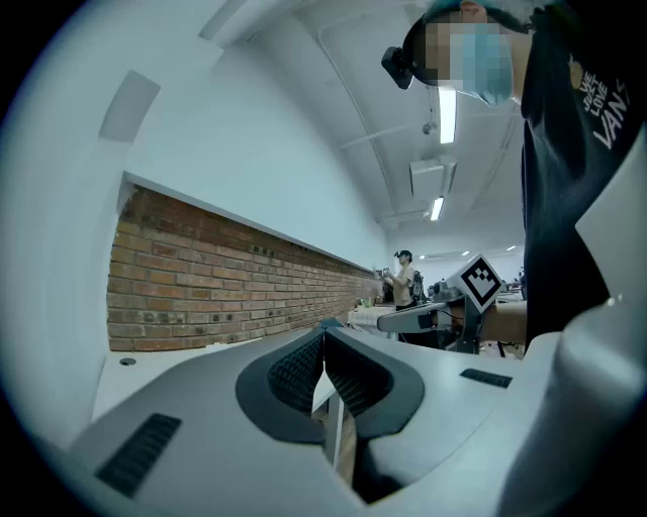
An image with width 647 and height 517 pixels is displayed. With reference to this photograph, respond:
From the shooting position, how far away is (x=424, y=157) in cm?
222.4

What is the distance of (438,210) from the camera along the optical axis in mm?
3355

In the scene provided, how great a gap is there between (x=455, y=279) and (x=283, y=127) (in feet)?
4.787

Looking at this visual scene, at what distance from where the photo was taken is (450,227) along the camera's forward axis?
157.15 inches

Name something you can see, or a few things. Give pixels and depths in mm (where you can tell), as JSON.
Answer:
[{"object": "white tabletop", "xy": [153, 366]}, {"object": "red brick wall", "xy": [221, 288], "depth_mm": 726}]

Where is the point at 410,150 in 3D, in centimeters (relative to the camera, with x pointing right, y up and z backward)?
(152.4, 184.4, -216.0)

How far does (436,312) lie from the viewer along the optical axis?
0.563 ft

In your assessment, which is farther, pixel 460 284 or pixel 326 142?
pixel 326 142

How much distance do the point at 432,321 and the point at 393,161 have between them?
3143mm

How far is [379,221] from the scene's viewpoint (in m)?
4.178

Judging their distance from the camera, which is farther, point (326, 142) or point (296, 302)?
point (326, 142)

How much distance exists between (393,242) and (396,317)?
5.241m

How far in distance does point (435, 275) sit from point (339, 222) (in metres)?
4.440

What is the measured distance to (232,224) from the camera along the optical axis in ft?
2.657

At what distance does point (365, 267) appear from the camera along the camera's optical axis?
8.464 ft

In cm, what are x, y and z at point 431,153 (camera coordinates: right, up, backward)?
(192.9, 183.9, -211.7)

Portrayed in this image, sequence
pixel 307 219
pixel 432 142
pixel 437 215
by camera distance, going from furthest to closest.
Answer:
pixel 437 215 > pixel 432 142 > pixel 307 219

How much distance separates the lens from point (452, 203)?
331.6 cm
